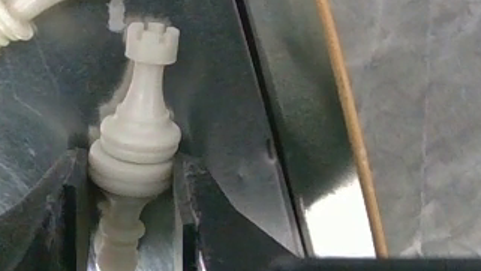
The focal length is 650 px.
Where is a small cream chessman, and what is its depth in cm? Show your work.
Location: (137, 144)
Edge pixels: (94, 142), (173, 161)
Size in pixels = √((173 − 94)² + (161 − 142)²) = 81 px
Physical size ≈ 1.8 cm
Distance = focal length × physical size ÷ size in pixels = 650 × 1.8 ÷ 81 = 14.4 cm
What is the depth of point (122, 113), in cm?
14.3
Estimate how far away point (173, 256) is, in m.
0.160
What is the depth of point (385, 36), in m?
0.163
